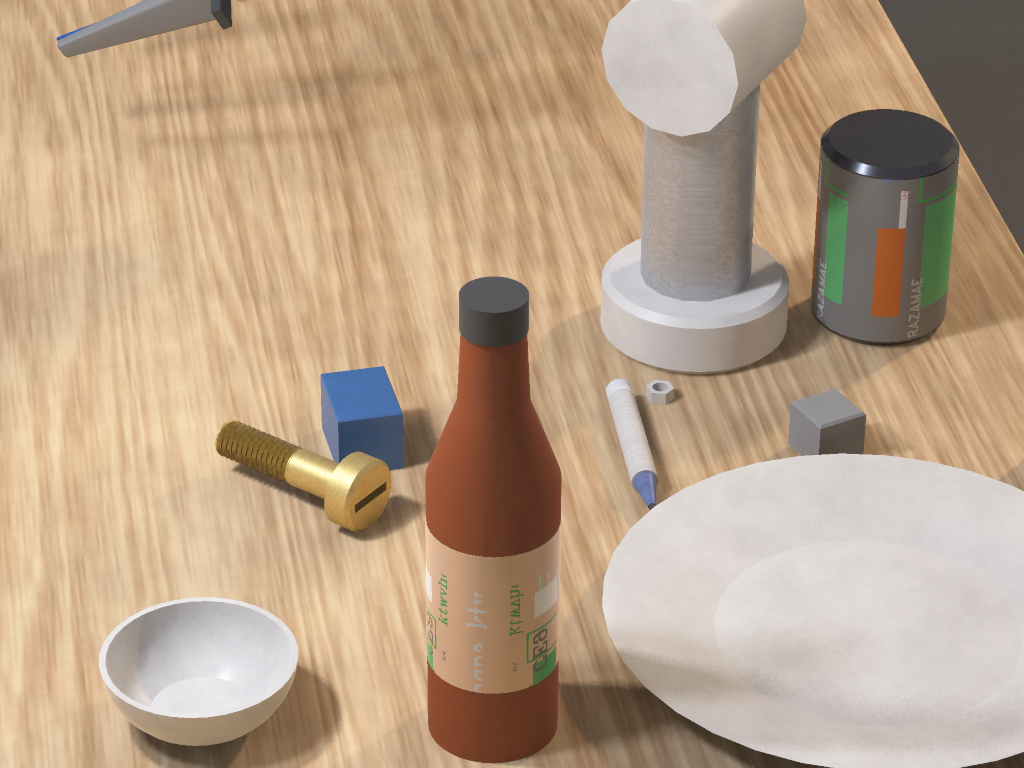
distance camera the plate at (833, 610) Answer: 5.5 ft
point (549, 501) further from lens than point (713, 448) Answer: nope
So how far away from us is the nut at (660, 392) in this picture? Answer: 6.0 ft
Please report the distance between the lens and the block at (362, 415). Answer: 5.7 ft
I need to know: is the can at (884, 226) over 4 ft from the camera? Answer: yep
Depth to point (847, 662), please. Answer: 5.3 ft
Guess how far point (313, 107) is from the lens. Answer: 6.9 ft
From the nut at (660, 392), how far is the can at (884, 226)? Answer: 0.5 ft
